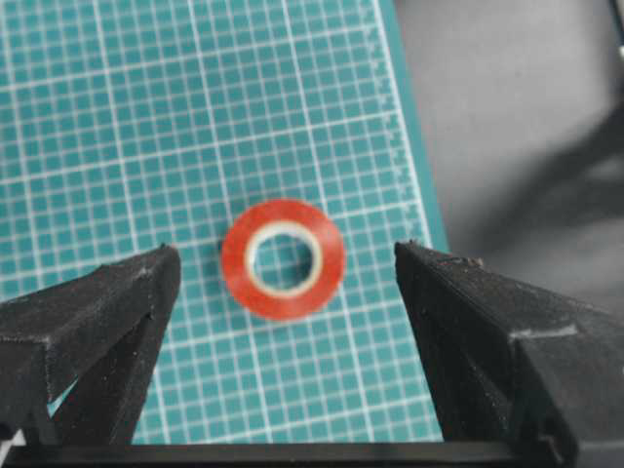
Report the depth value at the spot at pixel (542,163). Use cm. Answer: 33.9 centimeters.
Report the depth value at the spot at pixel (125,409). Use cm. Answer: 12.7 centimeters.
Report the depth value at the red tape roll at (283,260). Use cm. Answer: 32.5 centimeters.
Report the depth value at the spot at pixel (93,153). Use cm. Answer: 33.1 centimeters.
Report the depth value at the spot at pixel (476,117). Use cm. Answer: 34.2 centimeters.
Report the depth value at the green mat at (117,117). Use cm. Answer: 33.4 centimeters.
